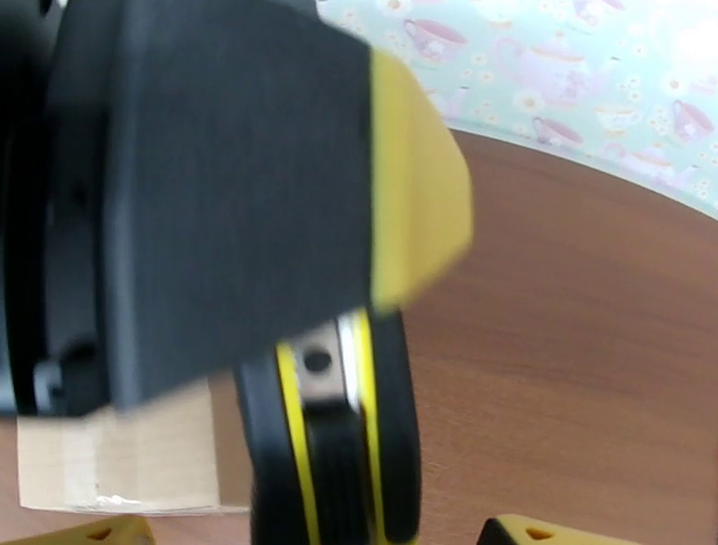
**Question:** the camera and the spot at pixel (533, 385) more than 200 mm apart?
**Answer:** Yes

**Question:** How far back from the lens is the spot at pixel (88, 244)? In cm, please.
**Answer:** 4.7 cm

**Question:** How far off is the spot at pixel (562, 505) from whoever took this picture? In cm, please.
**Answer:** 30.1 cm

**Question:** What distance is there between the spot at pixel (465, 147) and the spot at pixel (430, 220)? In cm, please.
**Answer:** 45.2 cm

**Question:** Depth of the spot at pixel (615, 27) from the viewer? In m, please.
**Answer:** 0.346 m

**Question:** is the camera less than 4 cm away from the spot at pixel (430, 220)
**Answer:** No

